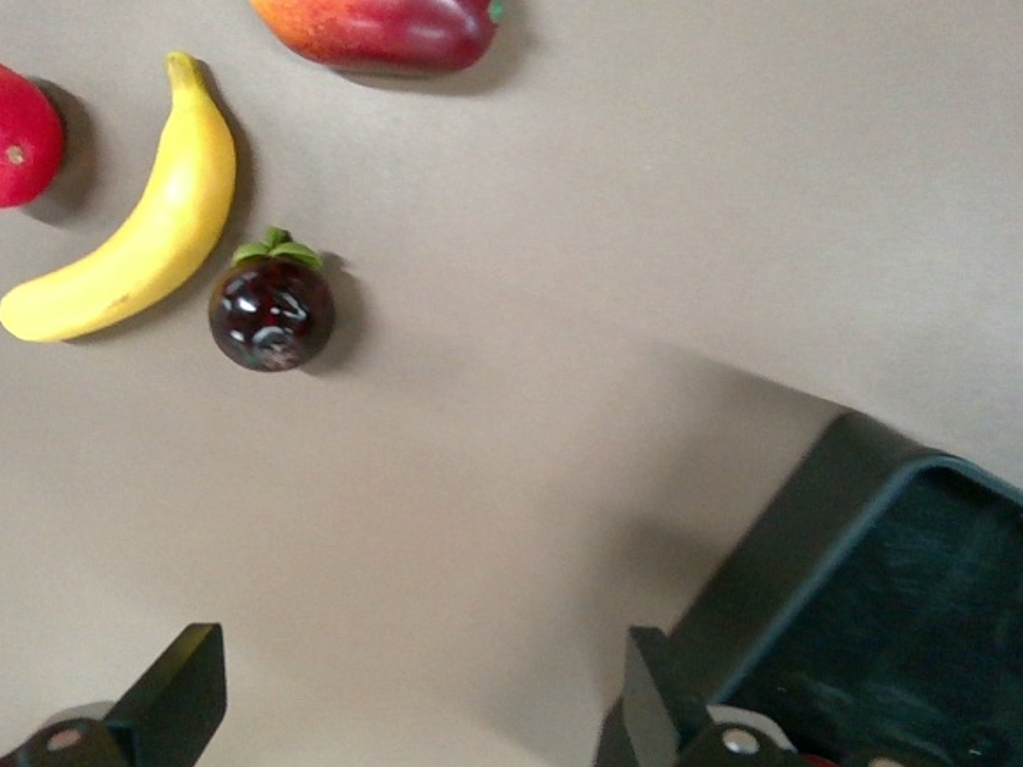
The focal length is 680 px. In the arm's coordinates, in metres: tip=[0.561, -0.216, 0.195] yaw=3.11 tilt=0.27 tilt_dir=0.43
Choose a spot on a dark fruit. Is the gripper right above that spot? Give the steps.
Dark fruit: pixel (269, 313)
Where the gripper would land: (539, 448)
Error right in the image ≈ -0.120 m
Error up in the image ≈ 0.072 m
Image right, in the arm's axes = (cos(yaw), sin(yaw)) = (cos(3.11), sin(3.11)) = (-1.000, 0.032)
Image up, in the arm's axes = (-sin(yaw), cos(yaw)) = (-0.032, -1.000)
Move = error right · image right + error up · image up = -0.120 · (-1.000, 0.032) + 0.072 · (-0.032, -1.000) = (0.118, -0.076) m
Goal = tip + move = (0.561, -0.216) + (0.118, -0.076) = (0.679, -0.292) m
Length of the move = √(0.118² + (-0.076)²) = 0.140 m
Lined up (within 0.02 m)? 0.140 ≥ 0.02, so no
